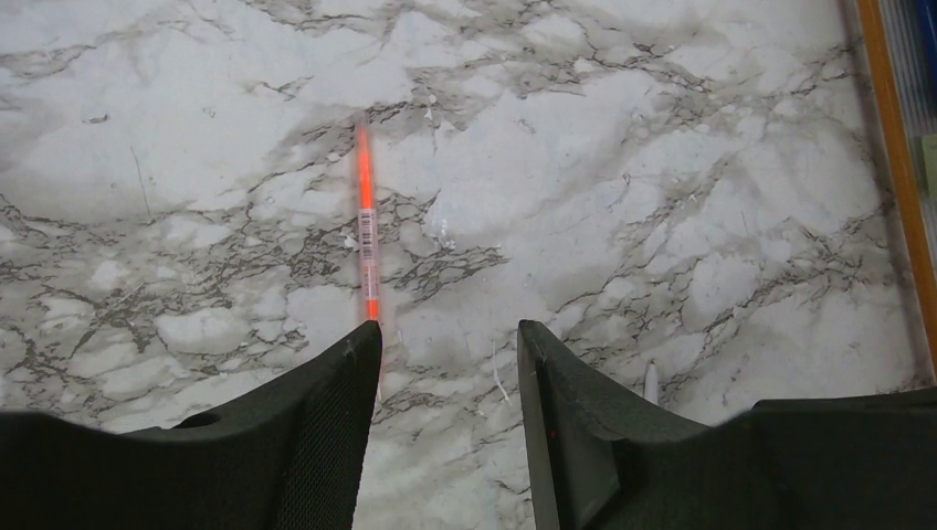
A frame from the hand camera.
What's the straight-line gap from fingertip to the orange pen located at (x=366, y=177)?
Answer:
~13.7 centimetres
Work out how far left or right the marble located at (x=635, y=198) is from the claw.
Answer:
11.8 centimetres to the right
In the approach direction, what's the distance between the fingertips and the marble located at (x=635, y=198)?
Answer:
~16.1 centimetres
